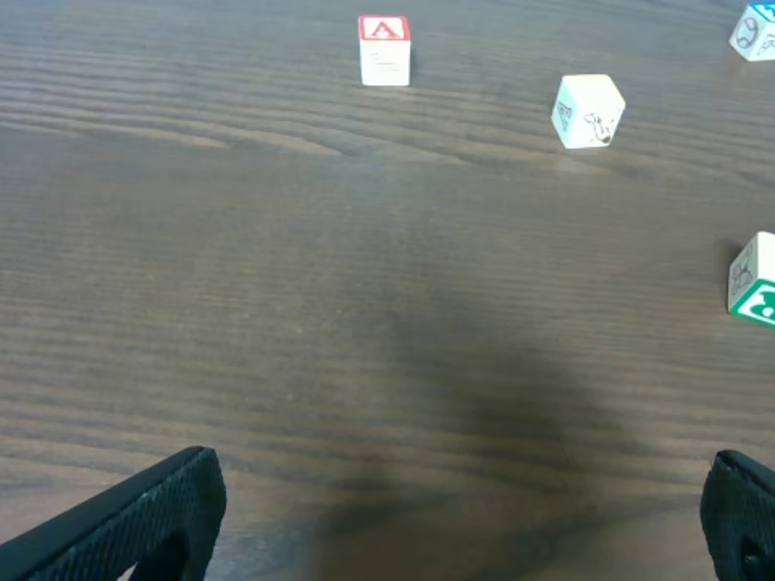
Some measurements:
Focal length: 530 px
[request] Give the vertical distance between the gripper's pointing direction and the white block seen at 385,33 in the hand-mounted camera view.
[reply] up by 7.4 centimetres
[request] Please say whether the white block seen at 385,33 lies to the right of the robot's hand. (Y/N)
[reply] N
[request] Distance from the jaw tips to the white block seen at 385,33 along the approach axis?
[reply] 27.7 centimetres
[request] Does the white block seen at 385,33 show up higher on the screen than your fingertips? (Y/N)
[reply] Y
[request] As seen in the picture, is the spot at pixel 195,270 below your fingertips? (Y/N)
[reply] N
